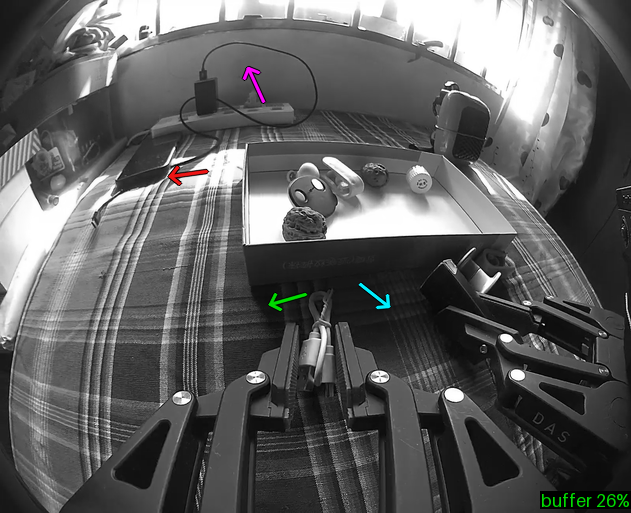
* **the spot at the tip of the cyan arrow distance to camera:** 15 centimetres
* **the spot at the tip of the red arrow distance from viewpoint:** 23 centimetres
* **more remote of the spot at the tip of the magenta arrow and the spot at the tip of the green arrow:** the spot at the tip of the magenta arrow
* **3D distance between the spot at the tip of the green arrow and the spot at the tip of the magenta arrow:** 49 centimetres
